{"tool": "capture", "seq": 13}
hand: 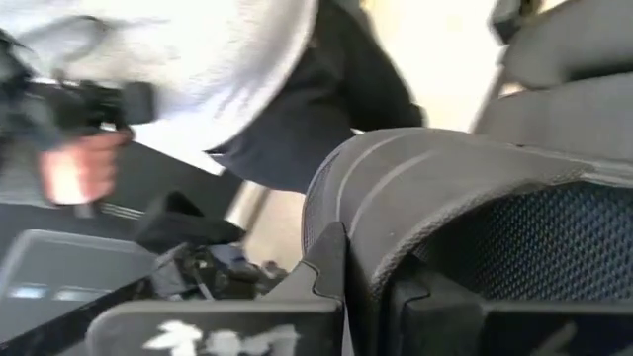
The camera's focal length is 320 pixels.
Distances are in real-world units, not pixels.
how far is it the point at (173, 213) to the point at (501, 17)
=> around 1152 millimeters
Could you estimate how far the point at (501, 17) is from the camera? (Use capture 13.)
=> around 339 millimeters
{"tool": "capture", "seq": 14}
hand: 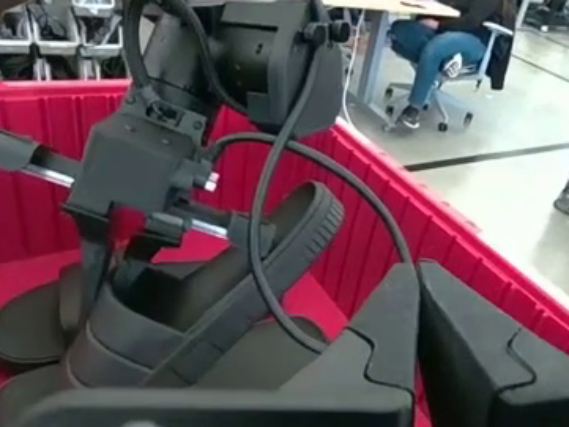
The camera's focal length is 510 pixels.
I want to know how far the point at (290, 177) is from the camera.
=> around 638 millimeters
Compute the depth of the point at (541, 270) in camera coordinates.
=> around 2172 millimeters
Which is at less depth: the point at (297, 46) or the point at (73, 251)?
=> the point at (297, 46)
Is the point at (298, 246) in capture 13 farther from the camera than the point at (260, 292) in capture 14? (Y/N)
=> Y
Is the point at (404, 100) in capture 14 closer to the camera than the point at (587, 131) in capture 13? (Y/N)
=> N
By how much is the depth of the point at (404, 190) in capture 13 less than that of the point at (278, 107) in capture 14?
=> 202 millimeters
